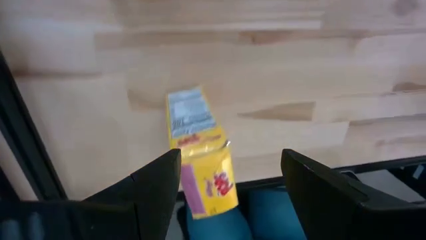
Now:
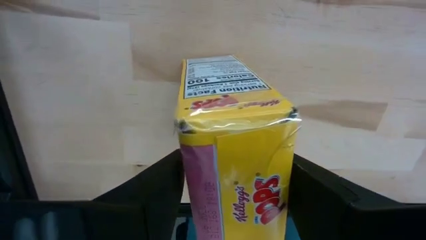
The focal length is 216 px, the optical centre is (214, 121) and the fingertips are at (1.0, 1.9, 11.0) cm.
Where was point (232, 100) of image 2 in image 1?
[197, 138]
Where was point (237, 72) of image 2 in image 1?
[199, 112]
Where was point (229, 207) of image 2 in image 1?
[204, 190]
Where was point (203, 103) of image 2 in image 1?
[182, 142]
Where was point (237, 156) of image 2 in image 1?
[201, 168]
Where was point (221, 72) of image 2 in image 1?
[191, 112]
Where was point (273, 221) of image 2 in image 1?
[228, 193]
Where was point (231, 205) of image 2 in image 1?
[204, 189]
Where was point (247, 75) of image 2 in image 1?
[205, 115]
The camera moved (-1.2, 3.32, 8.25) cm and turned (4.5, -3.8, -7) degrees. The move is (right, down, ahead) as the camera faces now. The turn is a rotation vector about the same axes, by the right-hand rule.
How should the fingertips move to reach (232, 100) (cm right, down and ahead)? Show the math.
Match in image 1: (197, 138)
Lens distortion: small
Corrected for the turn = (197, 138) rotated by (-4.5, 3.8, 7) degrees = (208, 154)
Disparity in y = 154 - 100 = 54 px
Pixels from centre = 154 - 121 = 33 px
Depth = (focal length × move down - pixels from centre × move ahead) / disparity = (216 × 3.32 - 33 × 8.25) / 54 = (717.12 - 272.25) / 54 = 444.87 / 54 = 8.2 cm
Right of the camera = (x - centre x) × depth / focal length = (232 - 214) × 8.2 / 216 = 0.7 cm
Down from the camera = (y - centre y) × depth / focal length = (100 - 121) × 8.2 / 216 = -0.8 cm
From the fingertips = (right, down, depth) - fingertips = (0.7, -0.8, 8.2) - (1.0, 1.9, 11.0) = (-0.3, -2.7, -2.8) cm
Between the fingers? no
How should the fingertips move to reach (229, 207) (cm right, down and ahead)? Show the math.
Match in image 1: (204, 190)
Lens distortion: small, but the point shifts too little to triangulate reliably
Depth by eye ≈ 9.2 cm
Right of the camera = (x - centre x) × depth / focal length = (229 - 214) × 9.2 / 216 = 0.6 cm
Down from the camera = (y - centre y) × depth / focal length = (207 - 121) × 9.2 / 216 = 3.7 cm
From the fingertips = (right, down, depth) - fingertips = (0.6, 3.7, 9.2) - (1.0, 1.9, 11.0) = (-0.4, 1.8, -1.8) cm
Between the fingers? maybe
